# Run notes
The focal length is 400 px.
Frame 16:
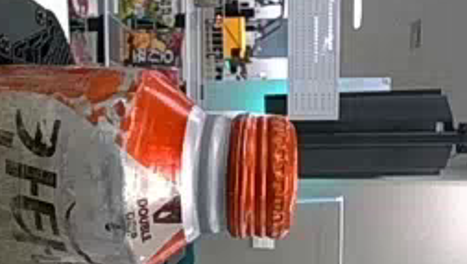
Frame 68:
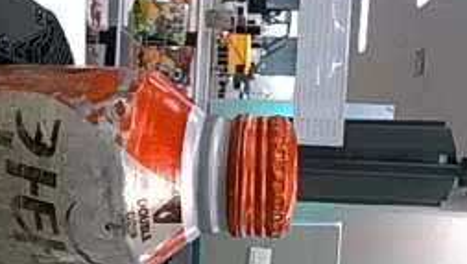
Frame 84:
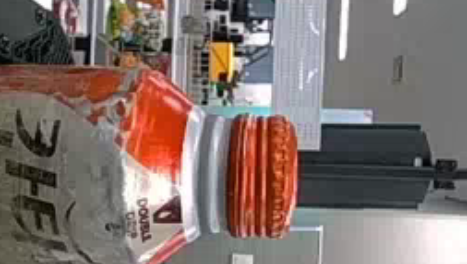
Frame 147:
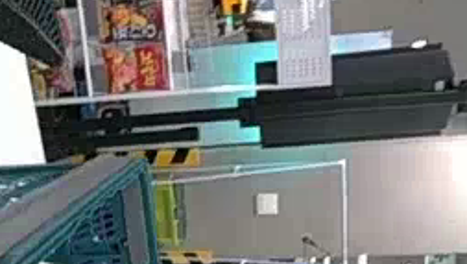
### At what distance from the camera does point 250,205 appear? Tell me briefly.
The depth is 7.7 ft.

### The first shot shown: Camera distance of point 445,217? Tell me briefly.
Estimated at 7.4 ft.

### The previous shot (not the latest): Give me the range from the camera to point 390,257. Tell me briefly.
The depth is 7.4 ft.

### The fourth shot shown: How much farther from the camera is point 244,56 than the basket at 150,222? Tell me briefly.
5.9 ft behind.

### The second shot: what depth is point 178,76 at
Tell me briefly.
It's 5.1 ft away.

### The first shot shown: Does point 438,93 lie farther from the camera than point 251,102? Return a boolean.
False

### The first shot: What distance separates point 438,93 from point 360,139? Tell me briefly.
My estimate is 1.4 ft.

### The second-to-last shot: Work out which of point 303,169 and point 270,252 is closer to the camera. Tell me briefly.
Point 303,169 is the nearer one.

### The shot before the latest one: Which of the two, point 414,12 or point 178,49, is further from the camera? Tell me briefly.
Point 414,12 is more distant.

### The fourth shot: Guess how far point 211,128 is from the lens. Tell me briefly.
It's roughly 7.7 ft from the lens.

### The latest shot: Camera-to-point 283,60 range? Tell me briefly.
I'd say 5.0 ft.

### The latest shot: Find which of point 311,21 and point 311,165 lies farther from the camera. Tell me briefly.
Point 311,165 is the farther one.

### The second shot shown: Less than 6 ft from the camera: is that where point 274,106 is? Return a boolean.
False

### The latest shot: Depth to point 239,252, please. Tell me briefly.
About 7.9 ft from the camera.

